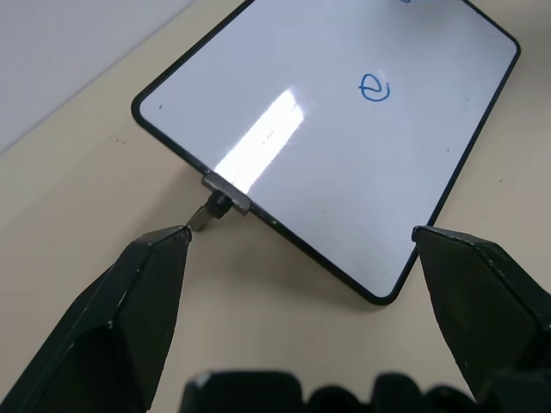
Report the depth value at the point at column 300, row 76. (in centimeters) -> approx. 22 centimetres
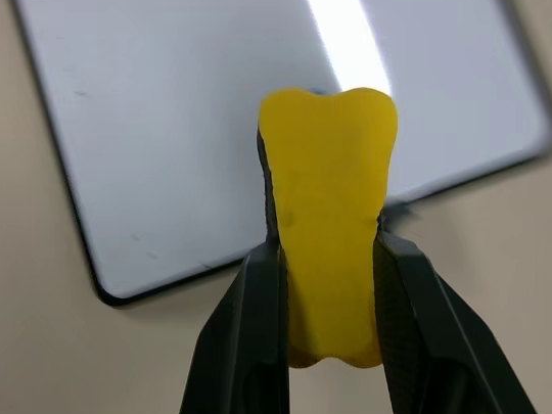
Report the depth value at the point at column 388, row 246. (in centimeters) -> approx. 8 centimetres
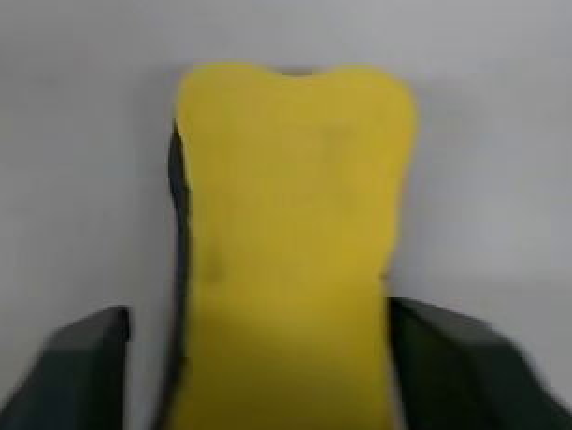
Report the depth value at the eraser located at column 286, row 296. (in centimeters) -> approx. 10 centimetres
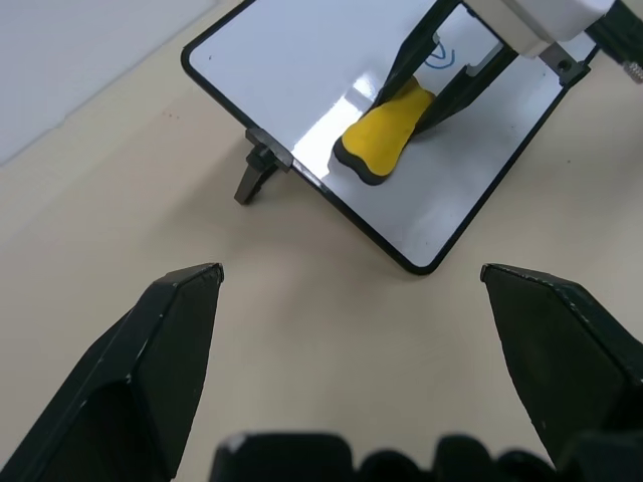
Report the depth value at the yellow eraser located at column 387, row 125. (in centimeters) -> approx. 23 centimetres
